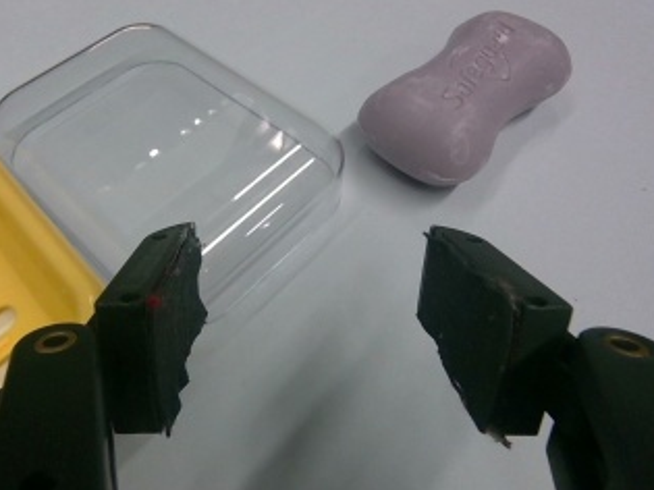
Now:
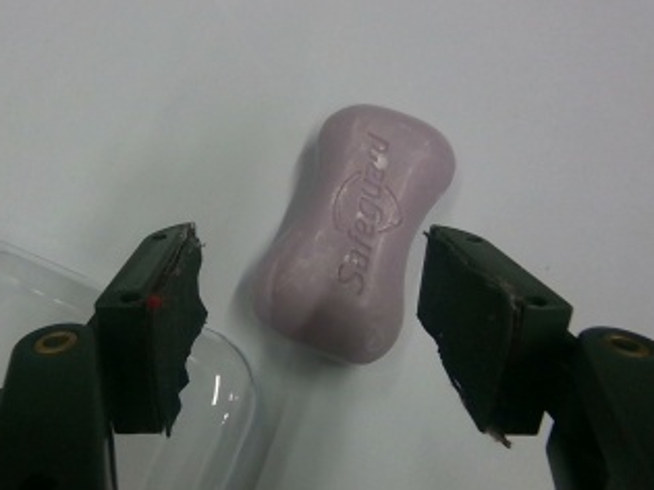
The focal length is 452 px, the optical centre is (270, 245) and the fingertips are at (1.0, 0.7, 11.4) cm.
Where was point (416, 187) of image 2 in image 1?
[530, 65]
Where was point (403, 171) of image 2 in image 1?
[522, 49]
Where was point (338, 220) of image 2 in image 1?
[454, 63]
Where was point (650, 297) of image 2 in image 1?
out of view
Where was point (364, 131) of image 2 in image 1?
[494, 19]
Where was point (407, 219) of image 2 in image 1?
[517, 85]
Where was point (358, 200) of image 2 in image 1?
[475, 56]
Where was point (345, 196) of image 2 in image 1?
[465, 52]
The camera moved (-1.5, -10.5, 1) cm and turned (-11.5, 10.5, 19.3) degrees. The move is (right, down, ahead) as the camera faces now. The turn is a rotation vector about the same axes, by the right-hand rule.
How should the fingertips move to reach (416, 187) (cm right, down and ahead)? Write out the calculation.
Match in image 1: (530, 65)
Lens distortion: small
With the camera's turn undone = (530, 65) rotated by (11.5, -10.5, -19.3) degrees = (364, -100)
Shift in y = -100 - 187 = -287 px
Pixels from centre = -100 - 245 = -345 px
Depth = (focal length * move down - pixels from centre * move ahead) / shift = (452 * (-10.5) - (-345) * 1) / (-287) = (-4746 - (-345)) / (-287) = -4401 / (-287) = 15.3 cm
Right of the camera = (x - centre x) * depth / focal length = (416 - 270) * 15.3 / 452 = 4.9 cm
Down from the camera = (y - centre y) * depth / focal length = (187 - 245) * 15.3 / 452 = -2.0 cm
From the fingertips = (right, down, depth) - fingertips = (4.9, -2.0, 15.3) - (1.0, 0.7, 11.4) = (3.9, -2.7, 3.9) cm
Would the fingertips close on that exact spot? no
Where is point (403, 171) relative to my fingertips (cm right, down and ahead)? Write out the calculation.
Match in image 1: (522, 49)
Lens distortion: small
With the camera's turn undone = (522, 49) rotated by (11.5, -10.5, -19.3) degrees = (352, -116)
Shift in y = -116 - 171 = -287 px
Pixels from centre = -116 - 245 = -361 px
Depth = (focal length * move down - pixels from centre * move ahead) / shift = (452 * (-10.5) - (-361) * 1) / (-287) = (-4746 - (-361)) / (-287) = -4385 / (-287) = 15.3 cm
Right of the camera = (x - centre x) * depth / focal length = (403 - 270) * 15.3 / 452 = 4.5 cm
Down from the camera = (y - centre y) * depth / focal length = (171 - 245) * 15.3 / 452 = -2.5 cm
From the fingertips = (right, down, depth) - fingertips = (4.5, -2.5, 15.3) - (1.0, 0.7, 11.4) = (3.5, -3.2, 3.9) cm
Would the fingertips close on that exact spot? no
